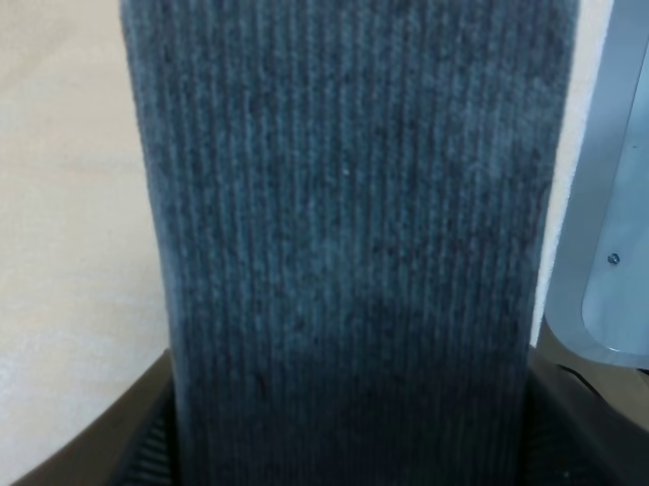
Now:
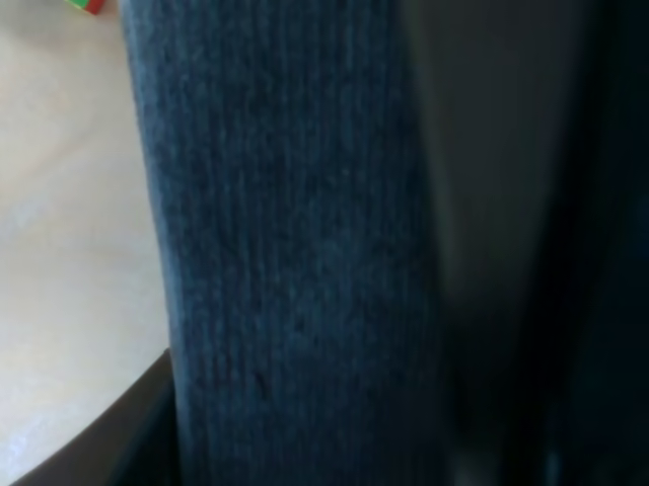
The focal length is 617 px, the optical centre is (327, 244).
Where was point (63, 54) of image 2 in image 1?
out of view
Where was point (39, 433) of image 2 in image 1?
[26, 357]
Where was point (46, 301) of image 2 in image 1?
[23, 223]
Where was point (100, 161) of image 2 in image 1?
[69, 73]
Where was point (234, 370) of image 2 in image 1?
moved
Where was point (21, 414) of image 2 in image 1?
[7, 338]
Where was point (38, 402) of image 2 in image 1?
[22, 326]
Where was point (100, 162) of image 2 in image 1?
[69, 74]
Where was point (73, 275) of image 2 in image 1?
[49, 196]
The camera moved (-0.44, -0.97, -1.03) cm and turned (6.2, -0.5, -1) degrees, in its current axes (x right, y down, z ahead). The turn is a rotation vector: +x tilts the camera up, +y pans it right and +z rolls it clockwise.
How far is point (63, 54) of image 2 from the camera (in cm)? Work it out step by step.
Same point in image 1: out of view, so can't triangulate
Depth: about 32.8 cm
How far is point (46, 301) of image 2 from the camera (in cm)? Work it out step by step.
Same point in image 1: (23, 223)
Lens distortion: small
Without the rotation = (23, 223) rotated by (-6.2, 0.5, 1) degrees = (29, 285)
Parallax in x = 29 - 46 = -17 px
Pixels from centre = 29 - 327 = -298 px
Depth = (focal length * move right - pixels from centre * move ahead) / parallax = (617 * (-0.44) - (-298) * (-1.03)) / (-17) = (-271.48 - 306.94) / (-17) = -578.42 / (-17) = 34.0 cm
